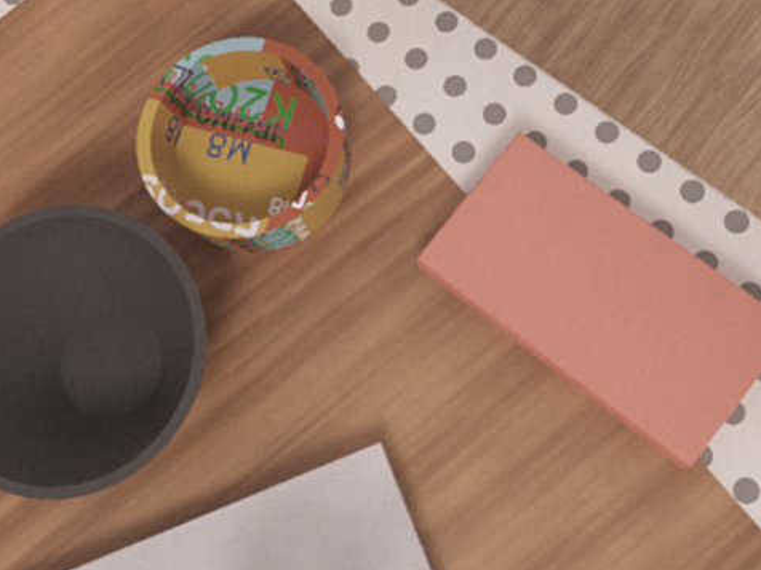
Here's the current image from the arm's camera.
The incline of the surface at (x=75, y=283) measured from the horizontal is 55°.
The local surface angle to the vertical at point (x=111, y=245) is 28°.
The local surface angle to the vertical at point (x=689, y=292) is 90°.
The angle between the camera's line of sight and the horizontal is 77°.
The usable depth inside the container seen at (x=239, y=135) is 0.9 inches.
